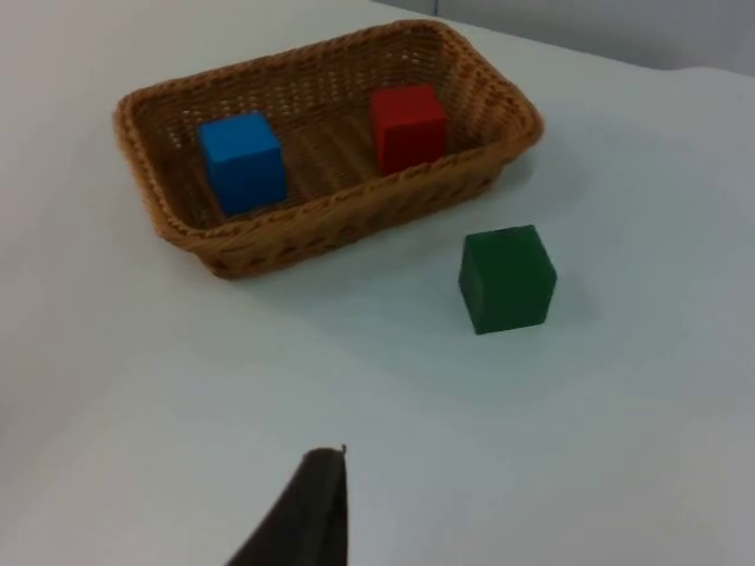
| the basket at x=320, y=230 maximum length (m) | 0.287 |
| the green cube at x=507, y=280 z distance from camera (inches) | 17.7 |
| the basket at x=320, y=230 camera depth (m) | 0.503 |
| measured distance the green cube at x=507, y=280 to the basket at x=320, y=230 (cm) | 13.8 |
